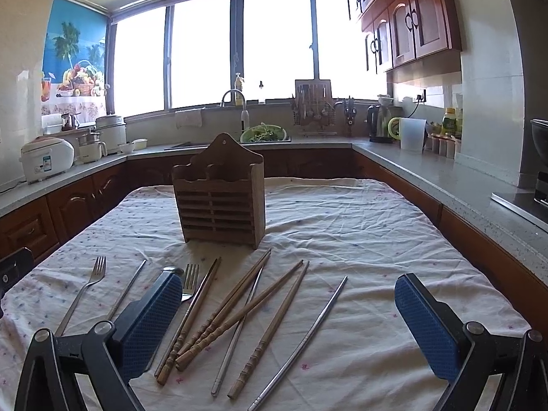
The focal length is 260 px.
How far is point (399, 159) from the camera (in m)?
0.877
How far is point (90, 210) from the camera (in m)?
1.088
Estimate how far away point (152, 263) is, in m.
0.363
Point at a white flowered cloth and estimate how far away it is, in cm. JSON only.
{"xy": [360, 389], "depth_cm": 16.6}
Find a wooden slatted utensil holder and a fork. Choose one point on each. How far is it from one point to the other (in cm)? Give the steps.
Wooden slatted utensil holder: pixel (220, 200), depth ≈ 40.2 cm
Fork: pixel (100, 264), depth ≈ 33.5 cm
Offset in the image plane ≈ 23.1 cm
Depth offset = 40.2 − 33.5 = 6.7 cm
Total distance = √(offset in the image plane² + depth offset²) = √(23.1² + 6.7²) = 24.1 cm
